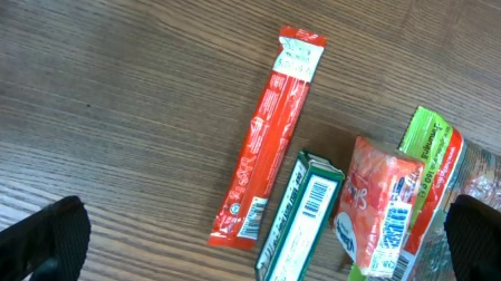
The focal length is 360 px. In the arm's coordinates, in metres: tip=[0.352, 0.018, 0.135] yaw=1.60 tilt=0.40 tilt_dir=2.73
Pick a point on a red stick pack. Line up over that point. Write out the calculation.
Red stick pack: pixel (238, 220)
Spot straight below the gripper: (228, 117)
Gap right in the picture ≈ 0.006 m
Gap up in the picture ≈ -0.068 m
Picture right, in the arm's axes = (cos(yaw), sin(yaw)) = (cos(1.60), sin(1.60)) = (-0.029, 1.000)
Picture up, in the arm's axes = (-sin(yaw), cos(yaw)) = (-1.000, -0.029)
Move = gap right × picture right + gap up × picture up = 0.006 × (-0.029, 1.000) + (-0.068) × (-1.000, -0.029) = (0.068, 0.008) m
Goal = tip + move = (0.352, 0.018) + (0.068, 0.008) = (0.420, 0.026) m
Length of the move = √(0.068² + 0.008²) = 0.068 m
Lined up before the move (within 0.02 m)? 0.068 ≥ 0.02, so no
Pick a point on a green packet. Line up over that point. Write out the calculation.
Green packet: pixel (311, 192)
Spot straight below the gripper: (228, 117)
Gap right in the picture ≈ 0.049 m
Gap up in the picture ≈ -0.042 m
Picture right, in the arm's axes = (cos(yaw), sin(yaw)) = (cos(1.60), sin(1.60)) = (-0.029, 1.000)
Picture up, in the arm's axes = (-sin(yaw), cos(yaw)) = (-1.000, -0.029)
Move = gap right × picture right + gap up × picture up = 0.049 × (-0.029, 1.000) + (-0.042) × (-1.000, -0.029) = (0.041, 0.050) m
Goal = tip + move = (0.352, 0.018) + (0.041, 0.050) = (0.393, 0.068) m
Length of the move = √(0.041² + 0.050²) = 0.065 m
Lined up before the move (within 0.02 m)? 0.065 ≥ 0.02, so no
